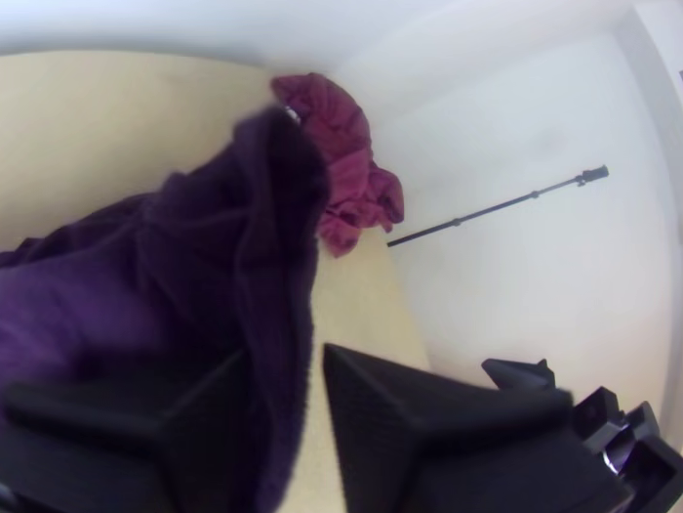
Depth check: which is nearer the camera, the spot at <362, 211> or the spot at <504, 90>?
The spot at <362, 211> is in front.
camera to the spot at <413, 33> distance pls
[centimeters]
Approximately 73.2 centimeters.
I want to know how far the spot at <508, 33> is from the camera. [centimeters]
87.2 centimeters or so.
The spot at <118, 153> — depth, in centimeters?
Around 22.1 centimeters.
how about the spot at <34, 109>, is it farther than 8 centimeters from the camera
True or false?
True
